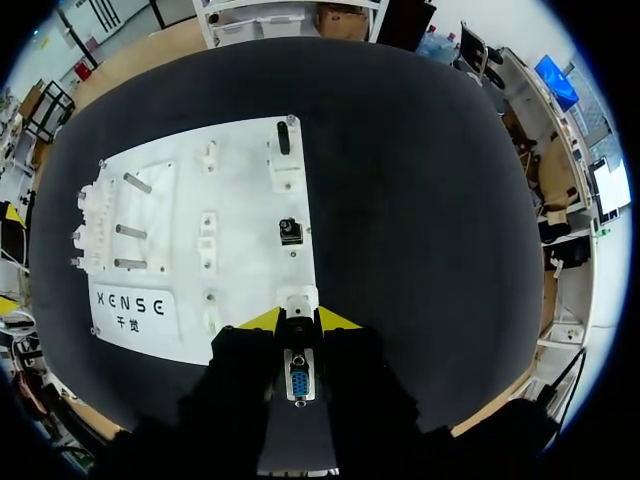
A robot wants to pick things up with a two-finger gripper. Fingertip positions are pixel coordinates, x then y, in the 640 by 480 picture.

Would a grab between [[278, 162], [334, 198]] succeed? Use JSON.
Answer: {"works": false, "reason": "misses"}

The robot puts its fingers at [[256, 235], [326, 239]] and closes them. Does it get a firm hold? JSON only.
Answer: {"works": true}

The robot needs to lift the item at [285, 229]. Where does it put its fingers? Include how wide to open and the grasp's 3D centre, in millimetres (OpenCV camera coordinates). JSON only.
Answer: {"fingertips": [[269, 235], [314, 234]], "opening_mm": 38, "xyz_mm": [-14, 1, 178]}

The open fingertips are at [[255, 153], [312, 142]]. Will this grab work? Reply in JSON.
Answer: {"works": true}

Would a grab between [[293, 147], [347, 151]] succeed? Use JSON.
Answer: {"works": false, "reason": "finger_hits_object"}

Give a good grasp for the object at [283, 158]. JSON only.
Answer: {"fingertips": [[257, 150], [311, 152]]}

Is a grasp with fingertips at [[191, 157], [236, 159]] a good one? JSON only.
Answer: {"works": true}

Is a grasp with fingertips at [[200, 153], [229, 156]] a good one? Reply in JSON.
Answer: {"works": true}

